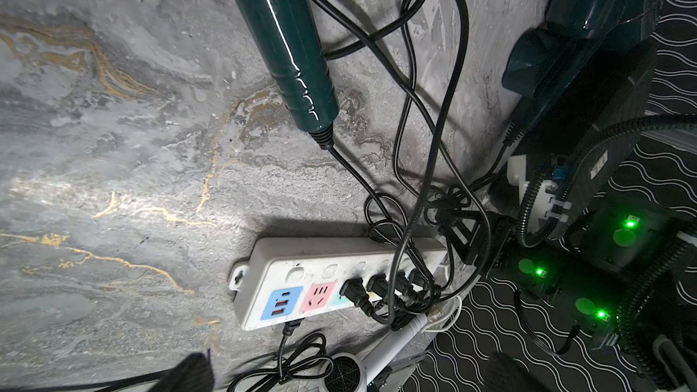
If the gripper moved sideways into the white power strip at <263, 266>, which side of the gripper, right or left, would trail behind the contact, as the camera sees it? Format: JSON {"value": "right"}
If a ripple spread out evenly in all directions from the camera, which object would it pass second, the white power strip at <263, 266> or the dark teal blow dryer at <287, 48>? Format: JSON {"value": "the white power strip"}
